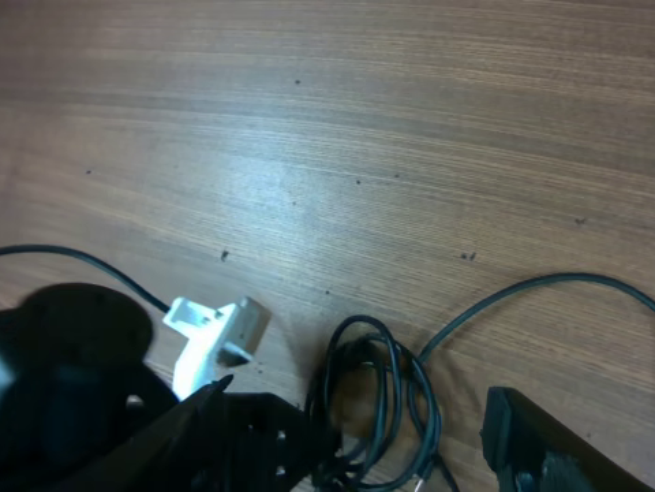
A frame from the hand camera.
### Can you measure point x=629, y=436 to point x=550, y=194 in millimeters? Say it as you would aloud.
one hundred eighty-two millimetres

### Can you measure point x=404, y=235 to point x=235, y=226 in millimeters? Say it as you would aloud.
one hundred sixty-seven millimetres

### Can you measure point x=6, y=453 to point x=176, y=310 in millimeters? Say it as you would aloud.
one hundred forty-two millimetres

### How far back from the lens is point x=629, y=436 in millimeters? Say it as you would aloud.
two hundred ninety-one millimetres

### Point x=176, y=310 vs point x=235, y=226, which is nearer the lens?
point x=176, y=310

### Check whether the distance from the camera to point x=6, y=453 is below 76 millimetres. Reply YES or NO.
NO

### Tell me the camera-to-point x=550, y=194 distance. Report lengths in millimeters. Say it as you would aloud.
three hundred thirty-four millimetres

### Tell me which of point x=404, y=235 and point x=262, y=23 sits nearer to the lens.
point x=404, y=235

